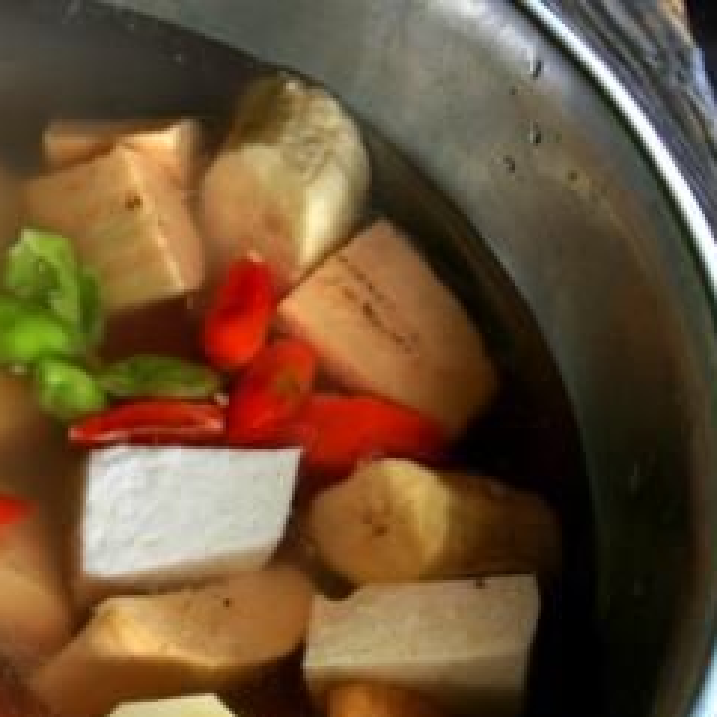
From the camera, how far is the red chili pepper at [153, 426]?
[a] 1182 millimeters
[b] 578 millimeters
b
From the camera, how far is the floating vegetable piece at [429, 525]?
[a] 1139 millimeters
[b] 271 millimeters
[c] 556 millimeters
c
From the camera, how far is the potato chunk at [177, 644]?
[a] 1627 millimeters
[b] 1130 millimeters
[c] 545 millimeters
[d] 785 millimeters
c
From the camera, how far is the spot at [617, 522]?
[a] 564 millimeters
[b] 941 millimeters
a
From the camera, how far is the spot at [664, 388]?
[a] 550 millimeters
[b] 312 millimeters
a
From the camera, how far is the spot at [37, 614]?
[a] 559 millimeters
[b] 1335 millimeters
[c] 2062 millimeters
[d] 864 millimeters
a
